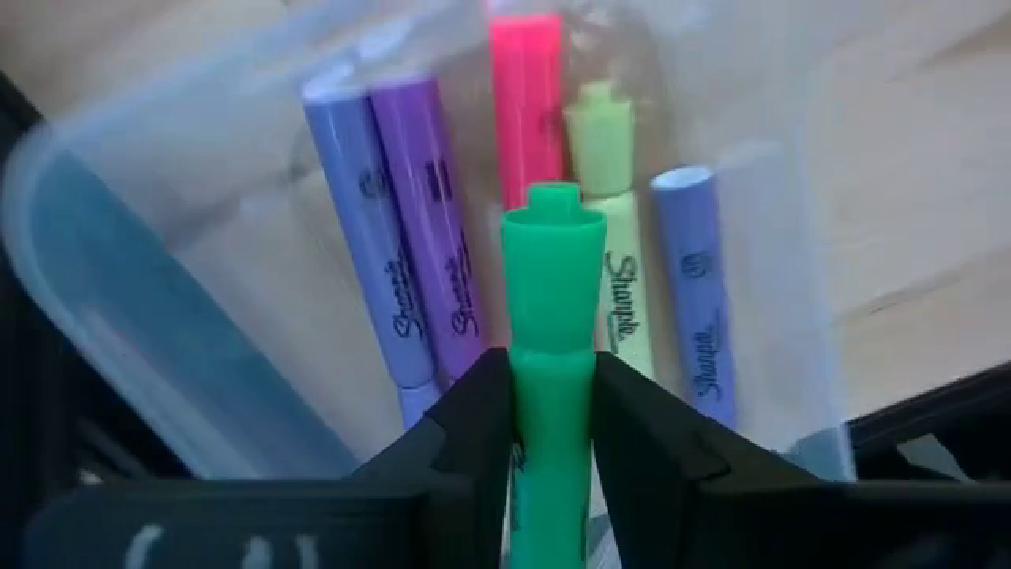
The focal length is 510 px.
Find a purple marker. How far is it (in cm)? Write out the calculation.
Position in the image: (683, 187)
Endpoints: (674, 301), (726, 295)
Size in pixels = √((726 − 674)² + (301 − 295)²) = 52 px
True size ≈ 1.6 cm
Distance from the camera = focal length × true size ÷ size in pixels = 510 × 1.6 ÷ 52 = 15.7 cm
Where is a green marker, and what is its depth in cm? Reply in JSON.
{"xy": [553, 231], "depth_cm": 8.3}
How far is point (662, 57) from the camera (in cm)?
14.8
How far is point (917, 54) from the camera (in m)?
0.146
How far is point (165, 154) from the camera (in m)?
0.162
